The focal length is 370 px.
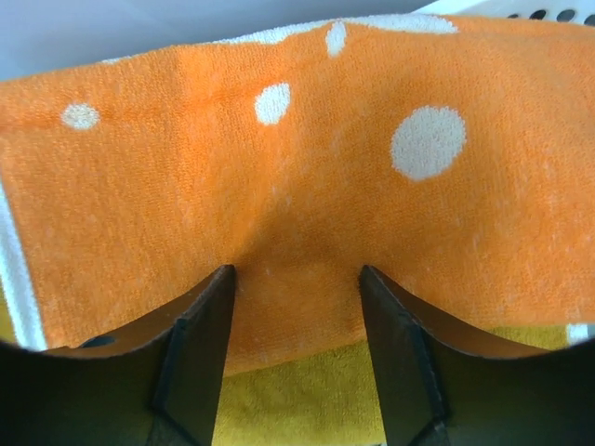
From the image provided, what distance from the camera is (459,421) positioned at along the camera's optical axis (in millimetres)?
63

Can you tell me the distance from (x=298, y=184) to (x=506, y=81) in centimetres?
9.0

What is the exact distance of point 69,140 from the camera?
14.4cm

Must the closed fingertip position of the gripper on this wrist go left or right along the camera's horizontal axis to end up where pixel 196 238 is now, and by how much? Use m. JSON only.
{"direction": "left", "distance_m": 0.041}

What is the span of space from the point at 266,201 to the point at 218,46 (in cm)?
6.6

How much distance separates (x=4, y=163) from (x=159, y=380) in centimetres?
12.4

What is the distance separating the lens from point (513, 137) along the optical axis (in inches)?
5.48

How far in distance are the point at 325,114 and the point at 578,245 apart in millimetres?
110

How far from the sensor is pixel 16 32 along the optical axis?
5.44 inches

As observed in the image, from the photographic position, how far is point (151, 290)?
14.5 centimetres

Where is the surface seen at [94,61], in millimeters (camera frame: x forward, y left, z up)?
(160, 92, 74)

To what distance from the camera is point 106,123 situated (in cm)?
14.7

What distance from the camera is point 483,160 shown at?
14.1 centimetres

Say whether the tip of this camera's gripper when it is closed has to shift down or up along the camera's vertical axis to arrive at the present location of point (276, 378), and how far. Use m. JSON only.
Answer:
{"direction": "down", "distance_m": 0.041}

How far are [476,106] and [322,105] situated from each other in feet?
0.197

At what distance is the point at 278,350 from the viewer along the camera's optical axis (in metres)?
0.142

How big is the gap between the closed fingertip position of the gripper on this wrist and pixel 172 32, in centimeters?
11.8

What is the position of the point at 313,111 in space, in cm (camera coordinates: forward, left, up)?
(14.3, -0.5, 4.5)

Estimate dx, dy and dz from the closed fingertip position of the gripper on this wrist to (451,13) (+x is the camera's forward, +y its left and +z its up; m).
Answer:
(0.011, -0.069, 0.115)

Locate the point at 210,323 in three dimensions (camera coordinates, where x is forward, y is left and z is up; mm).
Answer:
(109, 27, -29)

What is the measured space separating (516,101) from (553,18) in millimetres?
64

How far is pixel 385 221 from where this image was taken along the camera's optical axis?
0.145 metres
